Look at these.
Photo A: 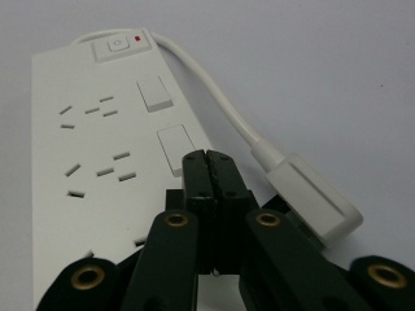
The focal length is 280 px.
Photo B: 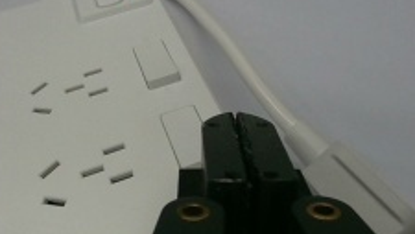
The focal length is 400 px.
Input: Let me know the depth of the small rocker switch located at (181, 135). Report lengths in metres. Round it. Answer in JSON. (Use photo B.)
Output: {"estimate_m": 0.14}
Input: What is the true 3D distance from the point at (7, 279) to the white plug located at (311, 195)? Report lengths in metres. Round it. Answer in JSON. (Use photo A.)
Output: {"estimate_m": 0.14}
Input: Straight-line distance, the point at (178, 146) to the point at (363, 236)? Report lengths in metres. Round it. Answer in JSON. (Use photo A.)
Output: {"estimate_m": 0.09}
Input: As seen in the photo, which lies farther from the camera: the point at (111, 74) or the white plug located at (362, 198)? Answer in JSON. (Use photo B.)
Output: {"estimate": "point at (111, 74)"}
